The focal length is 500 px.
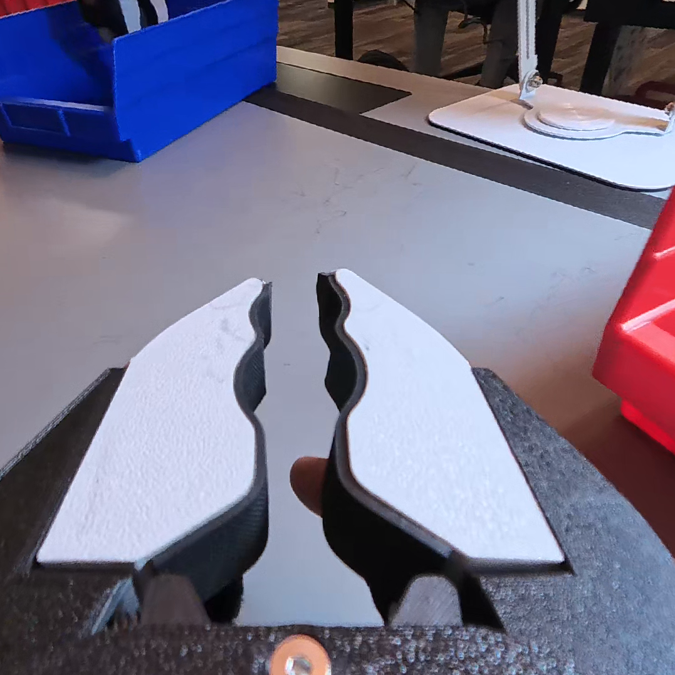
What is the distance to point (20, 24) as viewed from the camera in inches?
18.97

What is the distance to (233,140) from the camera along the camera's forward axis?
47.3cm

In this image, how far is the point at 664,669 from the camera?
5.7 centimetres

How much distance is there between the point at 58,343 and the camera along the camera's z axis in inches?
10.32

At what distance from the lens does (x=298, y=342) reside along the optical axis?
260 mm

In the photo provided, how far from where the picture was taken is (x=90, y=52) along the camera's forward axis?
0.563 metres

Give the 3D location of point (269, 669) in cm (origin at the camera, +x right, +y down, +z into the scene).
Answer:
(-0.7, 3.3, 5.1)

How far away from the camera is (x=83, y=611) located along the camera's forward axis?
0.057 m

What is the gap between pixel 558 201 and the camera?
0.366m

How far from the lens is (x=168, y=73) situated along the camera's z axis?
426 mm
